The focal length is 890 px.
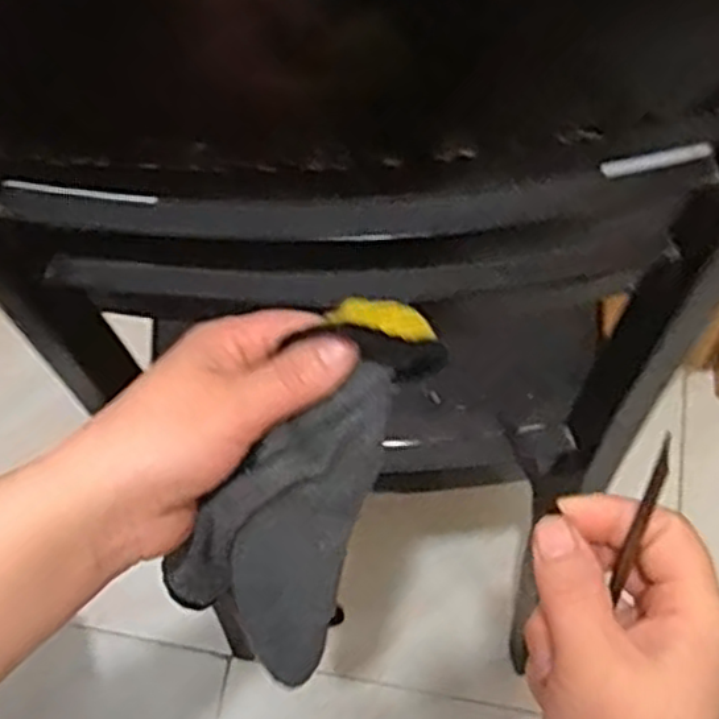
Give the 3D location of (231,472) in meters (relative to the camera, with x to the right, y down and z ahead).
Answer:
(-0.049, 0.044, 0.334)

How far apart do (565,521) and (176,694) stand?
32.45 inches

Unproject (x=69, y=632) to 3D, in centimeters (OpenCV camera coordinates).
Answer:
(-36.0, 34.1, 105.4)

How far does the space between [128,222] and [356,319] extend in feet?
0.47

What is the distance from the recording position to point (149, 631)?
1.05m

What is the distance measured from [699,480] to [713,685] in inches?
34.40

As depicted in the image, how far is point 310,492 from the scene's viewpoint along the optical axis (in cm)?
34.6

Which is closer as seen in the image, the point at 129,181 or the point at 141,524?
the point at 141,524

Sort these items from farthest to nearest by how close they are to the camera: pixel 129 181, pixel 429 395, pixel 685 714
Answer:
pixel 429 395 → pixel 129 181 → pixel 685 714

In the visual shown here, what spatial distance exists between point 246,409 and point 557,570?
123mm

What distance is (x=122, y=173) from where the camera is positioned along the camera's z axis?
1.257 ft

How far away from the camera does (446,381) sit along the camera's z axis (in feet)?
2.31

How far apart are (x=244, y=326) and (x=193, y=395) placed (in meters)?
0.04

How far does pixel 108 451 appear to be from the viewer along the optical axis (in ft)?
1.04

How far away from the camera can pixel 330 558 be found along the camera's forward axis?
1.181 feet

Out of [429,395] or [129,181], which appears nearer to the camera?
[129,181]

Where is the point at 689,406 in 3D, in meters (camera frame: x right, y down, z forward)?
(0.417, 0.068, 1.163)

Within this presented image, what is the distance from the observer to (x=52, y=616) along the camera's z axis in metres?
0.32

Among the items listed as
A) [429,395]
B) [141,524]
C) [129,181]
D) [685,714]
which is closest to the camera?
[685,714]

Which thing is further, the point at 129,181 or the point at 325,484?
the point at 129,181

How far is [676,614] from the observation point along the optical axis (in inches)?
11.30

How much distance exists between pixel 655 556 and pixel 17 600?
8.81 inches

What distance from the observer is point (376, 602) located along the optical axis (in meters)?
1.06
